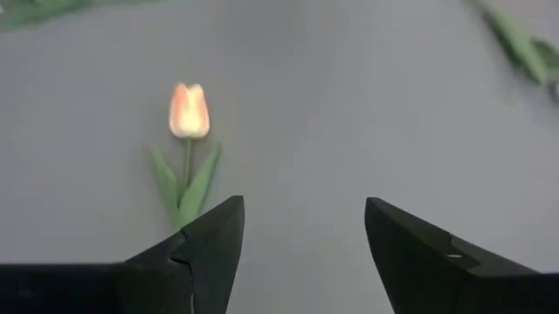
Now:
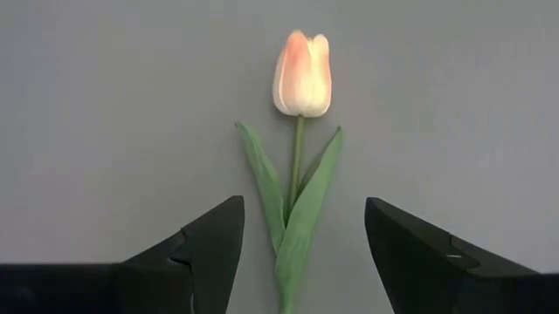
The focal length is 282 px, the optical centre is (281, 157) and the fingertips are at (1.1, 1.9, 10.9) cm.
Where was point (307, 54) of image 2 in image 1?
[187, 98]
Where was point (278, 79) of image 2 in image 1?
[170, 115]
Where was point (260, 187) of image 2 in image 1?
[161, 185]
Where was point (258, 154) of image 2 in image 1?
[159, 163]
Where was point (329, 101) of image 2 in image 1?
[207, 128]
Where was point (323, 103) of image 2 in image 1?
[201, 128]
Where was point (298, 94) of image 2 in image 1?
[182, 124]
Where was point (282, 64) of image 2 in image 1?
[172, 105]
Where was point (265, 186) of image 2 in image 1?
[164, 184]
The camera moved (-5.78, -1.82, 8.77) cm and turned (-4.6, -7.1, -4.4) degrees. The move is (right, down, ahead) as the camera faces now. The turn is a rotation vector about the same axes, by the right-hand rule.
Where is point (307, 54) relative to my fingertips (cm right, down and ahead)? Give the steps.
Same point in image 1: (187, 98)
Lens distortion: small
Without the rotation = (187, 98) rotated by (4.6, 7.1, 4.4) degrees = (228, 71)
Parallax in x = 228 - 307 = -79 px
Pixels from centre = 228 - 281 = -53 px
Depth = (focal length * move right - pixels from centre * move ahead) / parallax = (282 * (-5.78) - (-53) * 8.77) / (-79) = (-1629.96 - (-464.81)) / (-79) = -1165.15 / (-79) = 14.7 cm
Right of the camera = (x - centre x) * depth / focal length = (307 - 281) * 14.7 / 282 = 1.4 cm
Down from the camera = (y - centre y) * depth / focal length = (54 - 157) * 14.7 / 282 = -5.4 cm
From the fingertips = (right, down, depth) - fingertips = (1.4, -5.4, 14.7) - (1.1, 1.9, 10.9) = (0.3, -7.3, 3.8) cm
Between the fingers? no
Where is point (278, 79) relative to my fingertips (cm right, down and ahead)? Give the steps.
Same point in image 1: (170, 115)
Lens distortion: small
Without the rotation = (170, 115) rotated by (4.6, 7.1, 4.4) degrees = (211, 87)
Parallax in x = 211 - 278 = -67 px
Pixels from centre = 211 - 281 = -70 px
Depth = (focal length * move right - pixels from centre * move ahead) / parallax = (282 * (-5.78) - (-70) * 8.77) / (-67) = (-1629.96 - (-613.9)) / (-67) = -1016.06 / (-67) = 15.2 cm
Right of the camera = (x - centre x) * depth / focal length = (278 - 281) * 15.2 / 282 = -0.2 cm
Down from the camera = (y - centre y) * depth / focal length = (79 - 157) * 15.2 / 282 = -4.2 cm
From the fingertips = (right, down, depth) - fingertips = (-0.2, -4.2, 15.2) - (1.1, 1.9, 10.9) = (-1.3, -6.1, 4.3) cm
Between the fingers? no
